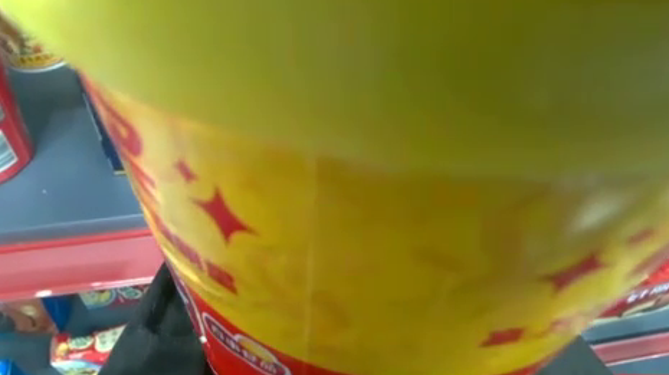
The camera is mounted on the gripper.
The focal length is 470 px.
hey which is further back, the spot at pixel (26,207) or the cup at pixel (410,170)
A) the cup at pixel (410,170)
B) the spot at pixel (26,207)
B)
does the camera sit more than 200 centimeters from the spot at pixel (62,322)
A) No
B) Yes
A)
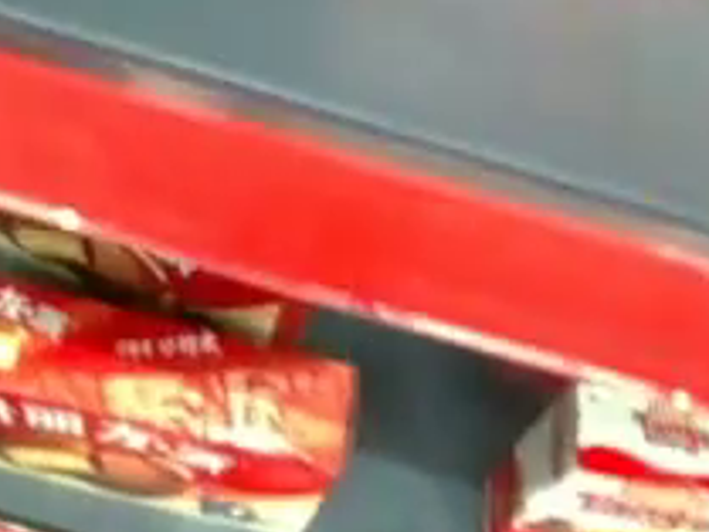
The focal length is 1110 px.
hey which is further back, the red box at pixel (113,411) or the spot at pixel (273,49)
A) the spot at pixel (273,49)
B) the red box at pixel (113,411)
B)
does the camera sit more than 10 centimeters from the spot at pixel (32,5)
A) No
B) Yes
B)
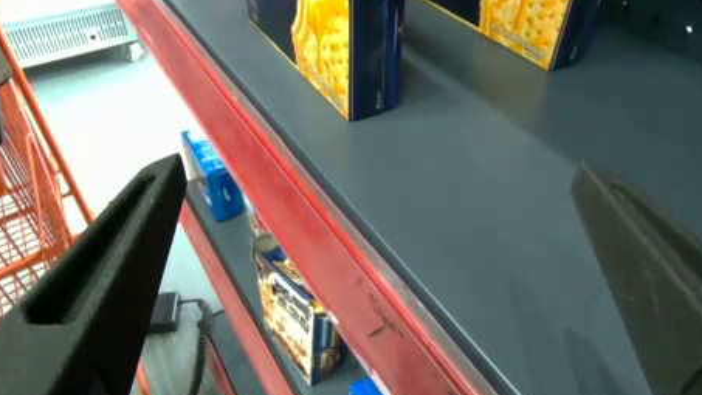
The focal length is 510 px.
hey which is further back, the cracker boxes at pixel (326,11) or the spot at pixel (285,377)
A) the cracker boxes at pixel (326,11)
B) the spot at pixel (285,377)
B)
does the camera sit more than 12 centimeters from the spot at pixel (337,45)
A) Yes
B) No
A)
